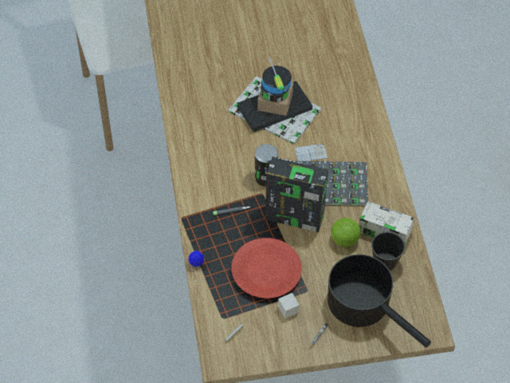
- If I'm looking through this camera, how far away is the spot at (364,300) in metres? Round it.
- 3.2 metres.
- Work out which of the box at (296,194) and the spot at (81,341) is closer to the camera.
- The box at (296,194).
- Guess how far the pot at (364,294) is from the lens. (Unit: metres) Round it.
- 3.2 metres.
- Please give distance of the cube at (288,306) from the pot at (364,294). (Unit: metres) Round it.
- 0.2 metres.
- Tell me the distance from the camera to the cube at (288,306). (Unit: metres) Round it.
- 3.2 metres.
